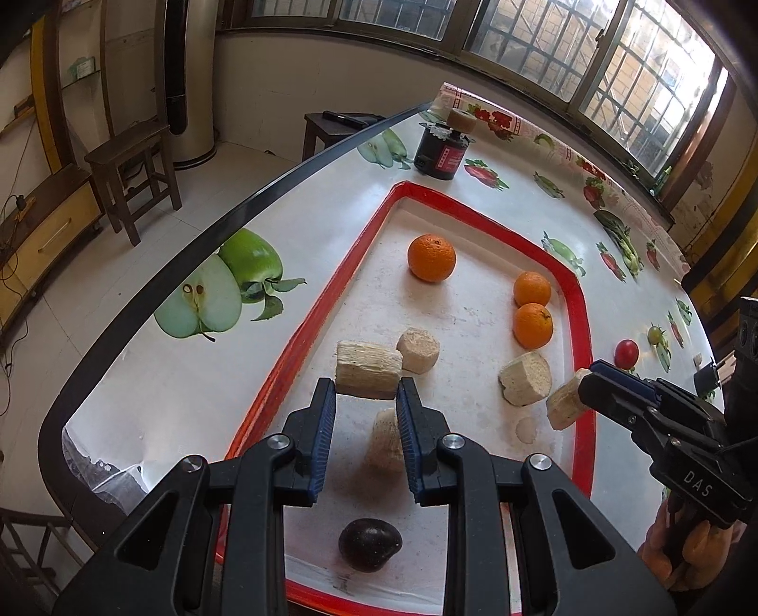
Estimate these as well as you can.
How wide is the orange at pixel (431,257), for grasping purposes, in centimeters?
3.6 cm
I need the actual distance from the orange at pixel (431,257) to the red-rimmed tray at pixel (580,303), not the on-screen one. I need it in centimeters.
16.5 cm
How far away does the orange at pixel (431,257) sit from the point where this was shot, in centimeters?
19.8 cm
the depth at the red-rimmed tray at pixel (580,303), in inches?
8.8 in
